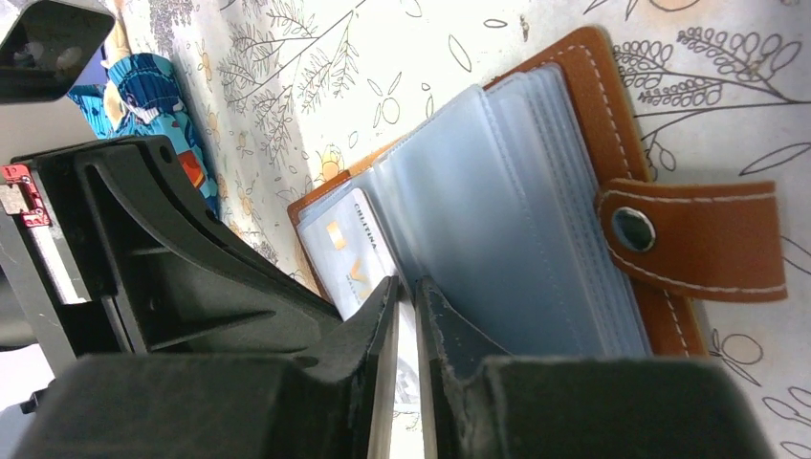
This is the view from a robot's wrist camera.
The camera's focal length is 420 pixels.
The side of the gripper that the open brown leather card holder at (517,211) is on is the right.
